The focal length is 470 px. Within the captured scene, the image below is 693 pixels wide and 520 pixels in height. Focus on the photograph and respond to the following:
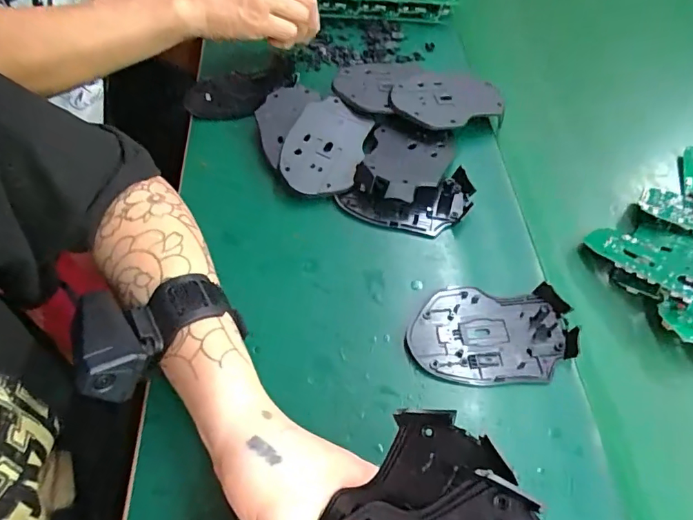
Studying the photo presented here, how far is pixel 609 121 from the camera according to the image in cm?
104.0

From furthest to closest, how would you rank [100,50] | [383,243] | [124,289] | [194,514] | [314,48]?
[314,48] → [100,50] → [383,243] → [124,289] → [194,514]

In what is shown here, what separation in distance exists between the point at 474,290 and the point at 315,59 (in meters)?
0.328

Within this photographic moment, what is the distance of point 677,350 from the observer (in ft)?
1.142

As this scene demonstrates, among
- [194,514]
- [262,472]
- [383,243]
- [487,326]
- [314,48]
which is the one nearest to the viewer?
[262,472]

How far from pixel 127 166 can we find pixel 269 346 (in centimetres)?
16.3

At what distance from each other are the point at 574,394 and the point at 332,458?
0.178 meters

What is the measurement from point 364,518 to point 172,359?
141 mm

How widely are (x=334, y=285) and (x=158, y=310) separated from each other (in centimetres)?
13.2

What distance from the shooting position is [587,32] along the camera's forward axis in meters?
0.904

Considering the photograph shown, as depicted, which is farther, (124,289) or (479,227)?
(479,227)

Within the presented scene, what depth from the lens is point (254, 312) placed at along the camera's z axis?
1.150 ft

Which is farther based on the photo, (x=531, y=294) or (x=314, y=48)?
(x=314, y=48)

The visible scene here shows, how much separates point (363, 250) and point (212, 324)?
147 mm

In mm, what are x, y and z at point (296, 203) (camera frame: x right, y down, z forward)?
(-45, -50, 413)

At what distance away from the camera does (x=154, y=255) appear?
0.306 m

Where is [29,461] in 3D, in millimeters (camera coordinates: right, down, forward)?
(-172, 110, 254)

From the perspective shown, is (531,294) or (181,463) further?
(531,294)

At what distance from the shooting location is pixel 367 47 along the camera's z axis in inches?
20.91

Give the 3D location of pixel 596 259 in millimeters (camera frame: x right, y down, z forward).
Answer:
(204, 0, 380)

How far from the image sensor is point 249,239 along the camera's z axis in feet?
1.275

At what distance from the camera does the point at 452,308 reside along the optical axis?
347 millimetres

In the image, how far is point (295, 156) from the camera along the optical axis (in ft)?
1.361
